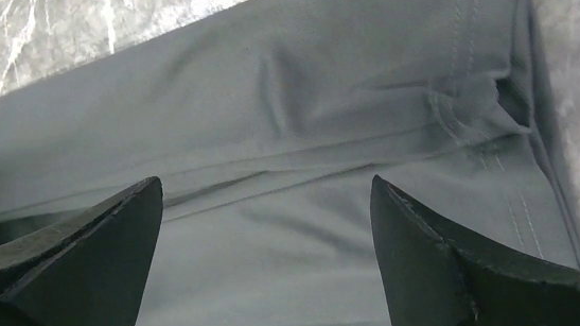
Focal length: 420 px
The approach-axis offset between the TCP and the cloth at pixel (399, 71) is 63 mm.
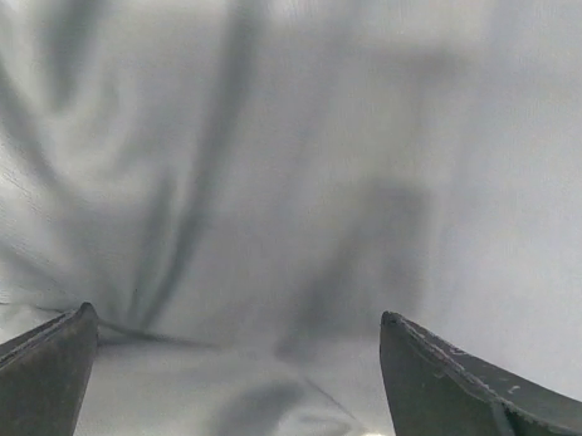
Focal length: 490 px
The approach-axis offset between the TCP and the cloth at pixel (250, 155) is 47 mm.
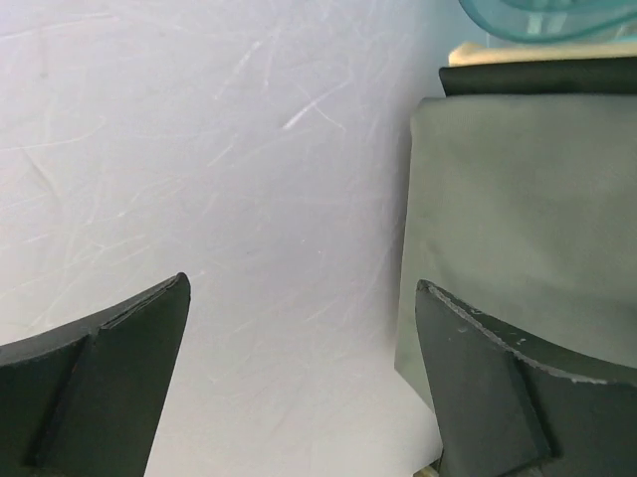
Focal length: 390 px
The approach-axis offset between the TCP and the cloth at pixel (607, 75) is 80 mm.
